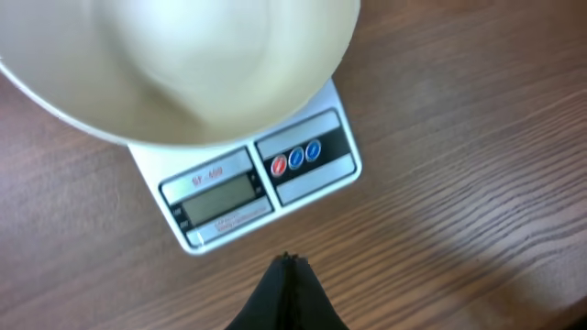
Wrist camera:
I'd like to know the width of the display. 2 cm
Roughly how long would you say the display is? 5 cm
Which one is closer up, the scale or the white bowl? the white bowl
